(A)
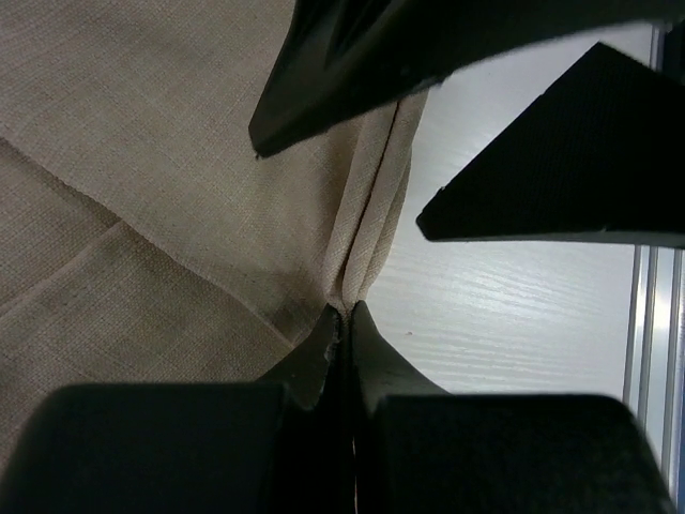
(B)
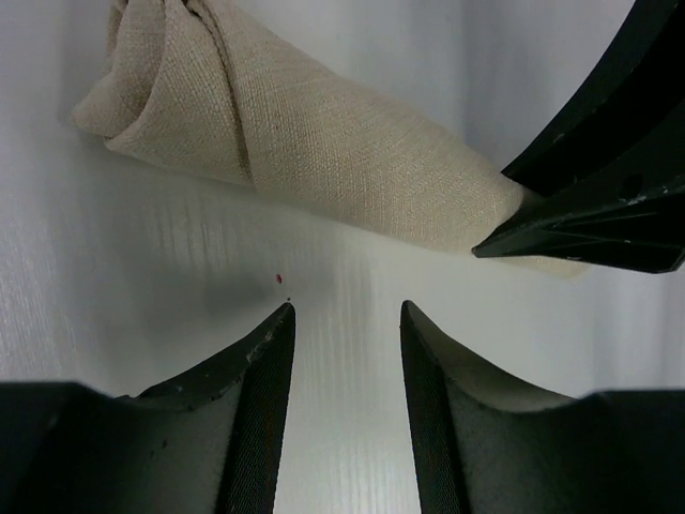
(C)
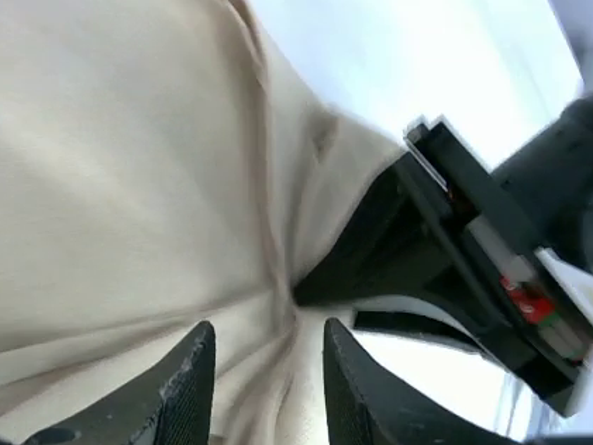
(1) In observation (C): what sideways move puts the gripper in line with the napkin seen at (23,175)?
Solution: left: 8.4 centimetres
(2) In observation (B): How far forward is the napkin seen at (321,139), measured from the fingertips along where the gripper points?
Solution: 2.4 centimetres
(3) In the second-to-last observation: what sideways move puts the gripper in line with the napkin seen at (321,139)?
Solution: left: 0.6 centimetres
